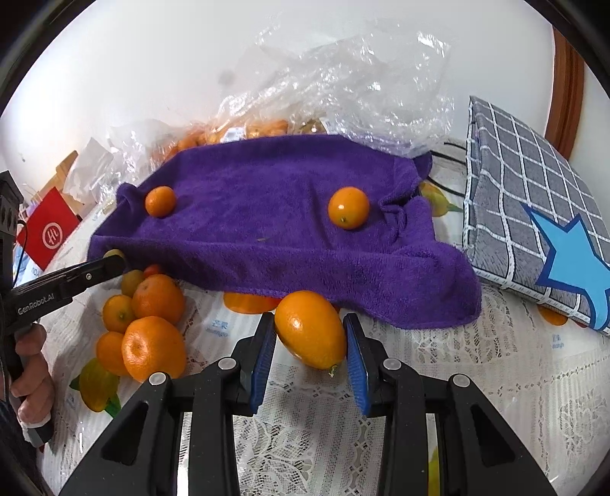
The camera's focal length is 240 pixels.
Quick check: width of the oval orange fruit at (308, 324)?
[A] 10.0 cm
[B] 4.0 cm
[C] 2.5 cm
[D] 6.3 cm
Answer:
B
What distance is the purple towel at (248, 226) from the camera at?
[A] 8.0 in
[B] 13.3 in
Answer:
A
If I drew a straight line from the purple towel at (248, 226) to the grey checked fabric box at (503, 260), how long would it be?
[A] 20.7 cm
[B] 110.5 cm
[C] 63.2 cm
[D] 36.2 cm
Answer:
A
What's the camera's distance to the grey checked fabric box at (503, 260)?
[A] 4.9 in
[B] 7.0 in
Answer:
A
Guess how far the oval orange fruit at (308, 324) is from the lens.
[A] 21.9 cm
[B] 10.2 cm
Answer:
B
